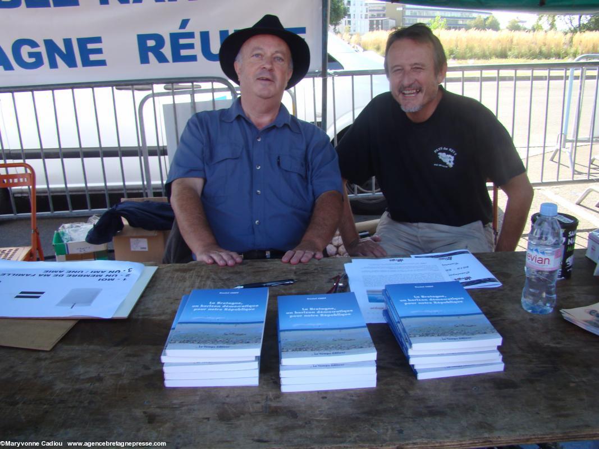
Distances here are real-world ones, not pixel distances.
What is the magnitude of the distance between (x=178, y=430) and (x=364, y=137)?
205 cm

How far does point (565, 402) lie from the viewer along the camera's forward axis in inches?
40.3

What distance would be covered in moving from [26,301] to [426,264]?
4.22ft

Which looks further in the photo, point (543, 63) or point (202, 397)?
point (543, 63)

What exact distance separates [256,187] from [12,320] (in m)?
1.31

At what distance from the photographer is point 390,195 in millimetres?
2684

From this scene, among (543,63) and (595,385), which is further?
(543,63)

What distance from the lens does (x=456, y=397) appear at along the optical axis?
1.05 meters

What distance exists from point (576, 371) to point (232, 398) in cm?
79

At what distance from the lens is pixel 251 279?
168cm

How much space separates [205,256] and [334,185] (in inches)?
34.0

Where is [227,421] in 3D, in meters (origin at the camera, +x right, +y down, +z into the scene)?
(-0.15, 0.40, 0.98)

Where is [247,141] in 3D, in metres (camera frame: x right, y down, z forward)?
(-0.27, -0.43, 2.49)

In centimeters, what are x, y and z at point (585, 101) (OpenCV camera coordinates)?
(643, -277, 1094)

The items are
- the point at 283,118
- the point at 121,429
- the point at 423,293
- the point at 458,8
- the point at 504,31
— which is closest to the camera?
the point at 121,429

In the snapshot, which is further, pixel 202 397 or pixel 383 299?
pixel 383 299

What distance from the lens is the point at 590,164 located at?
5.25 m

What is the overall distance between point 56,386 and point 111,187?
3.91m

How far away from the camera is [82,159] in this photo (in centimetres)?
442

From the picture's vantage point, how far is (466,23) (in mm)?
40062

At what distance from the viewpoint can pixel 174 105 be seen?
388 centimetres

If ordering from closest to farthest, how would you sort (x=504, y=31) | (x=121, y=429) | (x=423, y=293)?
(x=121, y=429) < (x=423, y=293) < (x=504, y=31)

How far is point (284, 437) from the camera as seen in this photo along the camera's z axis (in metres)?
0.94
